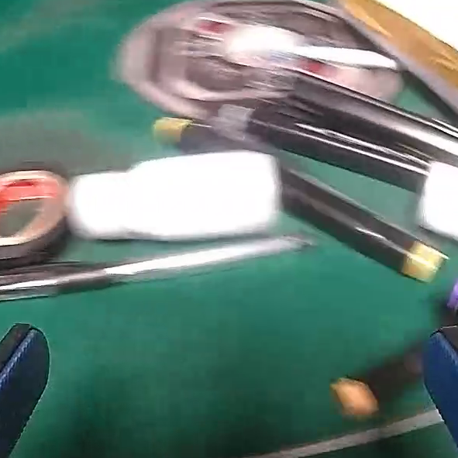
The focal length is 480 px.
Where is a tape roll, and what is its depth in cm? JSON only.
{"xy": [42, 187], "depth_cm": 20.9}
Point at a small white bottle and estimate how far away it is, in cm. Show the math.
Location: (210, 194)
Edge pixels: (69, 207), (280, 189)
Apparent size = √((280 − 69)² + (207 − 189)²) = 212 px
Physical size ≈ 8.6 cm
Depth = focal length × physical size / apparent size = 480 × 8.6 / 212 = 19.5 cm
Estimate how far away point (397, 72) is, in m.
0.30
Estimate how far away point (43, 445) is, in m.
0.14
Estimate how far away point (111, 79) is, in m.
0.30
